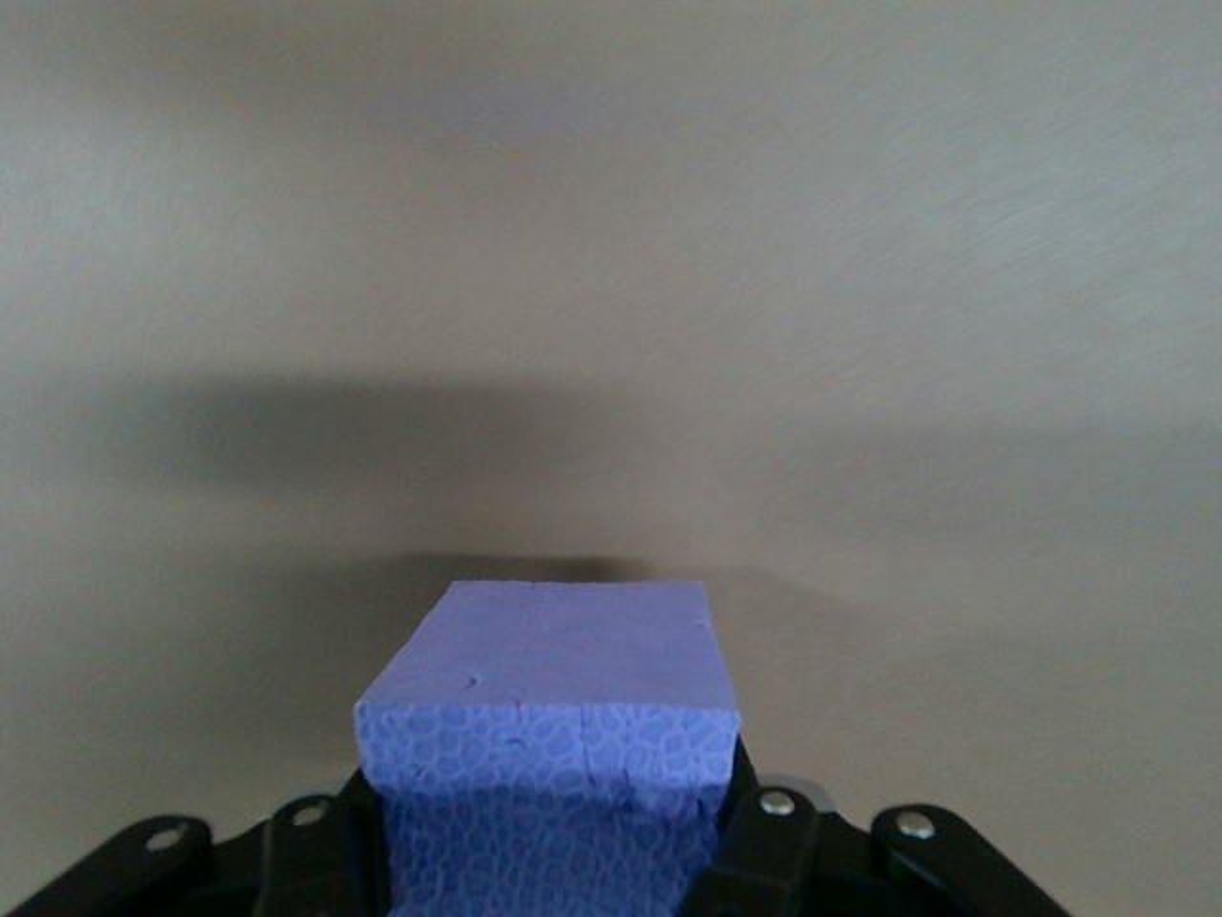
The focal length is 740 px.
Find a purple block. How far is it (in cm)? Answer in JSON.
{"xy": [548, 730], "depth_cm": 11.5}
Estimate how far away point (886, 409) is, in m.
0.197
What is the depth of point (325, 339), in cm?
20.6
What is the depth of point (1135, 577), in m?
0.200
